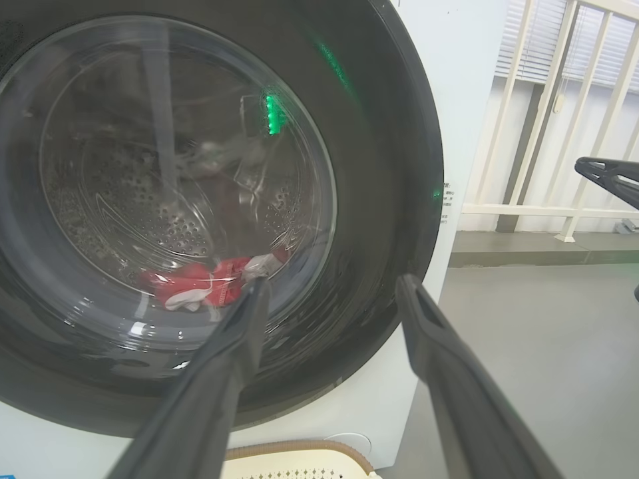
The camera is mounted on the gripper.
The washing machine door @ (373, 166) appears at a camera distance of 278 millimetres.
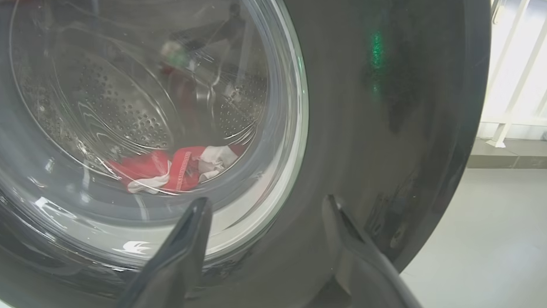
Point (430, 268) appears at a camera distance of 719 millimetres.
